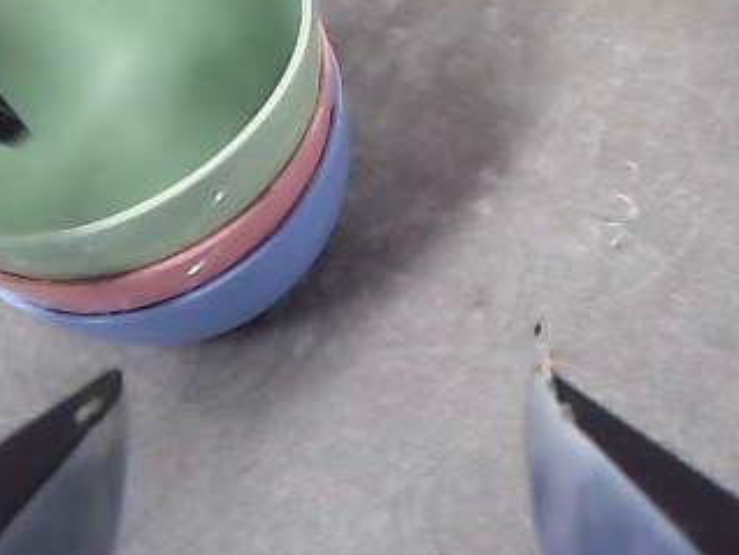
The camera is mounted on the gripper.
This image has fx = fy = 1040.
* **the point at 284,19-the point at 363,94 closer to camera:** point at 284,19
* **est. distance the point at 366,391 to the point at 212,203 (centimeters):** 11
* **deeper object, the point at 212,203 vs the point at 187,381:** point at 187,381
* **depth to the point at 305,12 (centimeters):** 32
* **the point at 317,479 distance from viewpoint (centimeters):** 37
* **camera range to the point at 366,391 (centimeters):** 38
* **range the point at 363,94 to the point at 187,381 (centimeters):** 14
